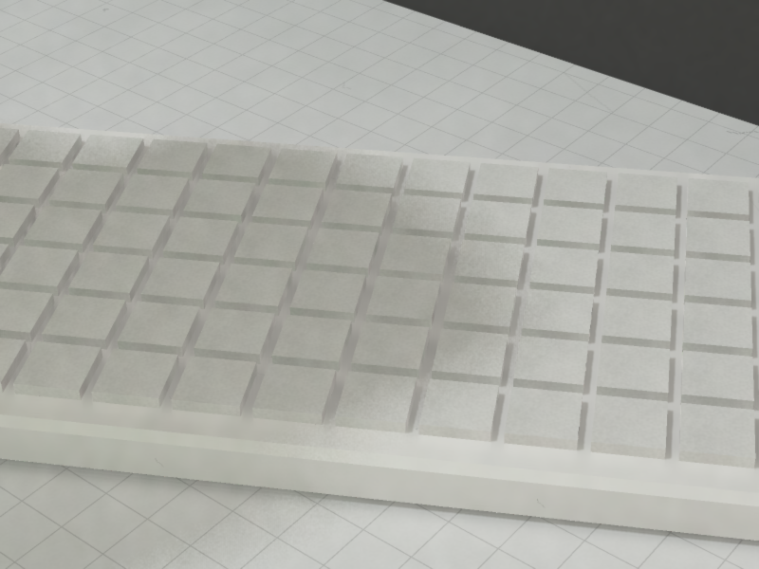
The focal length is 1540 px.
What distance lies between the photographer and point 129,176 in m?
0.433

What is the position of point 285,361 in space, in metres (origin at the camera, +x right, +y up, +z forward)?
(-0.022, -0.018, 0.362)

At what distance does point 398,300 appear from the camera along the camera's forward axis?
37.8cm

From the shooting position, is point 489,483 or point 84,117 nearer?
point 489,483

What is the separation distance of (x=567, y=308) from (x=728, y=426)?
54 mm

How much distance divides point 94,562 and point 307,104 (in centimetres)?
20.2

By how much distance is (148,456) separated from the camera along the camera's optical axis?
34.8cm

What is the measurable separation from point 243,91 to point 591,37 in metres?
0.114

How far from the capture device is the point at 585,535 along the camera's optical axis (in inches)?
13.22

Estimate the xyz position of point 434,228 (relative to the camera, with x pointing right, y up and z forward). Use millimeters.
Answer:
(14, 15, 403)

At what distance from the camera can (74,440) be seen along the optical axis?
1.147ft

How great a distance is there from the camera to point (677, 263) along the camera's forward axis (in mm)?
393

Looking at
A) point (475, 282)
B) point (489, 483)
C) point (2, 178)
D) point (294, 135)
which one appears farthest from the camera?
point (294, 135)

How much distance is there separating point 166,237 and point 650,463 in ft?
0.481

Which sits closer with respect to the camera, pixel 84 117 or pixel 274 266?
pixel 274 266

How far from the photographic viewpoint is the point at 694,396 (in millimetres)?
347

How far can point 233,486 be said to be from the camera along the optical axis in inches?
13.82

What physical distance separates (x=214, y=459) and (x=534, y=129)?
0.179 m

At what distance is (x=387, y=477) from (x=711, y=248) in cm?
11.1

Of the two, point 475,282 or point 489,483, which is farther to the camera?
point 475,282

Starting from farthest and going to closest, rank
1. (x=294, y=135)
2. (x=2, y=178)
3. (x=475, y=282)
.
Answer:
(x=294, y=135) → (x=2, y=178) → (x=475, y=282)

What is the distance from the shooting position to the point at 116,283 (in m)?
0.387

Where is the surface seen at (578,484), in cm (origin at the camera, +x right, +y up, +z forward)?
(4.3, -4.3, 33.1)
